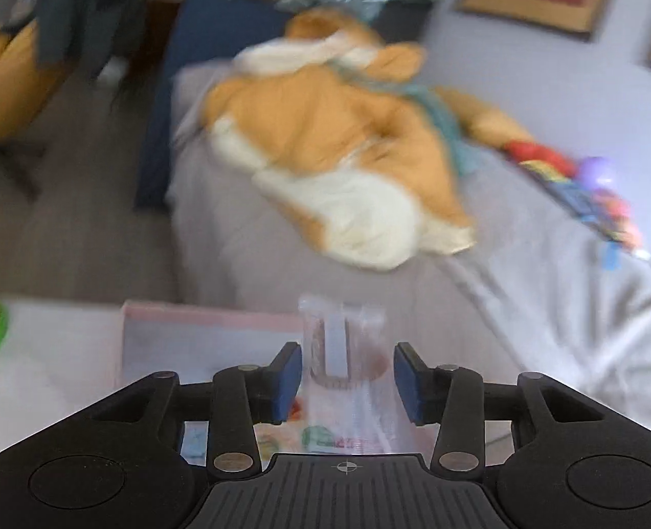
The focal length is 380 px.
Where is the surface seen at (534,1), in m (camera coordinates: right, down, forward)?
(0.730, -0.940, 0.972)

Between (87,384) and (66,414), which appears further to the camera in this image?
(87,384)

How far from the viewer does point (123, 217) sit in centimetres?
134.7

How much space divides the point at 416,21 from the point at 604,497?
5.996 ft

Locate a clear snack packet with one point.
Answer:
(344,356)

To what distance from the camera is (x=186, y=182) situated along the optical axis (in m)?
1.041

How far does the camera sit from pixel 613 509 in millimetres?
38

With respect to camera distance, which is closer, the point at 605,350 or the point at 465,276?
the point at 605,350

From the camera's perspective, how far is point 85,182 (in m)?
1.427

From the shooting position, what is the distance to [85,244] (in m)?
1.141

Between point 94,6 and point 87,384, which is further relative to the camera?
point 94,6

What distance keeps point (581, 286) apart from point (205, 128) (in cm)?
101.3

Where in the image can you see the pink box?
(201, 335)

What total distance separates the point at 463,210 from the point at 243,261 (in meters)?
0.553

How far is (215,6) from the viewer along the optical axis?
1054 millimetres

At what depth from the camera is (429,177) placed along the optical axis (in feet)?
2.639

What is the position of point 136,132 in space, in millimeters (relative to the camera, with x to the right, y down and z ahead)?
(-1187, -809, 2079)

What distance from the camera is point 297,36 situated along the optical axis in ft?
3.934

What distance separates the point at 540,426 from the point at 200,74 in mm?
1333
